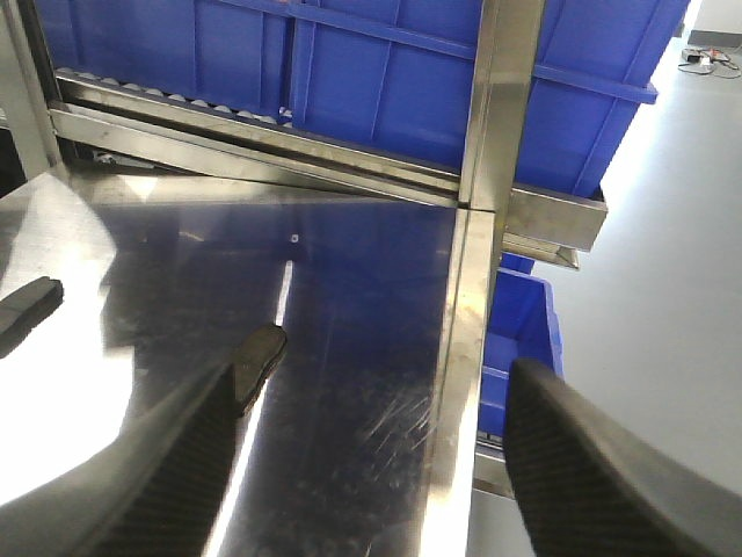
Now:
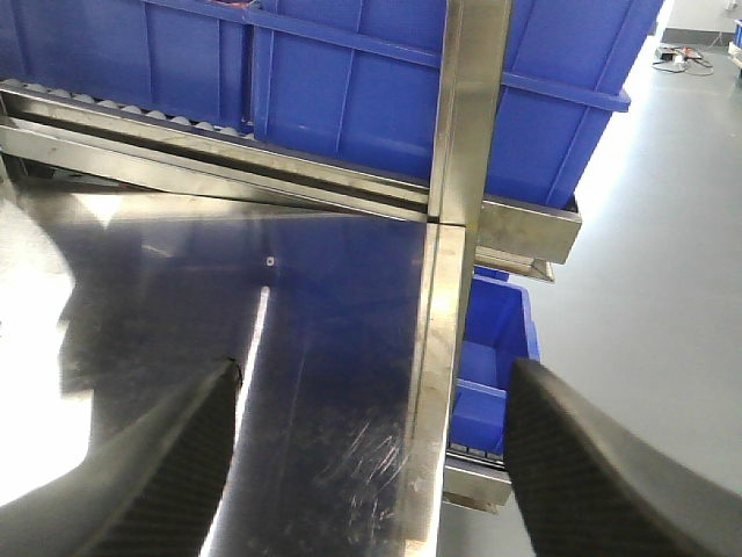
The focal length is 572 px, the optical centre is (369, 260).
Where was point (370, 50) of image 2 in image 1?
[407, 42]
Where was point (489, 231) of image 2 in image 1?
[517, 218]
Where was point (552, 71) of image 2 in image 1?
[582, 64]
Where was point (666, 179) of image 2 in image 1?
[689, 180]
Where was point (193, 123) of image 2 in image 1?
[234, 111]
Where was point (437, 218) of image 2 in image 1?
[467, 204]
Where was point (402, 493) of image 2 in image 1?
[439, 447]
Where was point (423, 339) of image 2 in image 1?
[455, 313]
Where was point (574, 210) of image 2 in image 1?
[600, 199]
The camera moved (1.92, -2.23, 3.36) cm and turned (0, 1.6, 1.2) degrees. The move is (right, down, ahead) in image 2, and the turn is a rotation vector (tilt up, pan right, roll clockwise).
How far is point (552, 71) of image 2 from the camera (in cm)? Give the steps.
Same point in image 1: (582, 64)
Lens distortion: small
Corrected for the turn = (582, 64) rotated by (0, -1.6, -1.2) degrees = (560, 62)
Shift in y = 62 - 71 = -9 px, too small to triangulate
Depth ≈ 67.6 cm
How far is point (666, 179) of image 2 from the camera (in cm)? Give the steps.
Same point in image 1: (689, 180)
Lens distortion: small
Corrected for the turn = (689, 180) rotated by (0, -1.6, -1.2) degrees = (667, 175)
Shift in y = 175 - 179 = -4 px, too small to triangulate
Depth ≈ 248.2 cm
